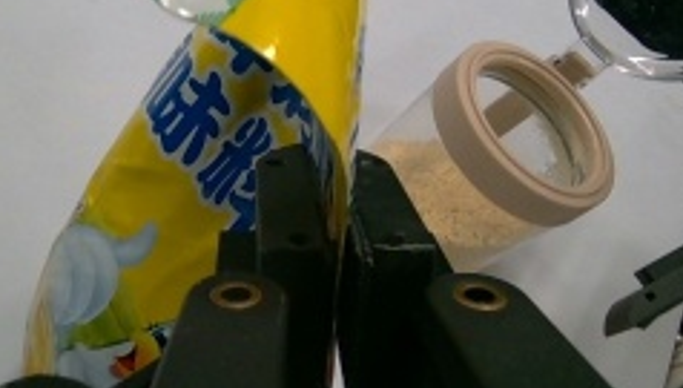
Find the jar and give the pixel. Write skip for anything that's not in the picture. [509, 153]
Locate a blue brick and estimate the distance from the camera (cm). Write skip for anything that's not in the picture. skip
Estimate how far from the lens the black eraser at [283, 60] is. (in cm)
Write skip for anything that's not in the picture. skip
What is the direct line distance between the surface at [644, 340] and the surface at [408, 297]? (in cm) 34.6 cm
